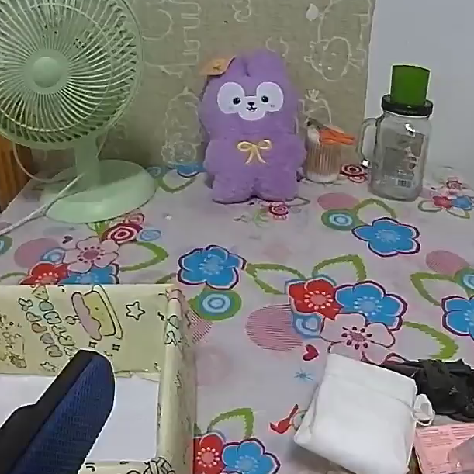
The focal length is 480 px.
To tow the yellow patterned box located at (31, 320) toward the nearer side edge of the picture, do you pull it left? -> yes
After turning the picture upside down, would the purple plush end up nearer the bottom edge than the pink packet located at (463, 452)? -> yes
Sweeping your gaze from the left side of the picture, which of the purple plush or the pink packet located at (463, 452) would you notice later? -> the pink packet
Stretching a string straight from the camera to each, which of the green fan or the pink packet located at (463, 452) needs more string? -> the green fan
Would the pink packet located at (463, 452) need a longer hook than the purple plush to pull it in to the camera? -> no
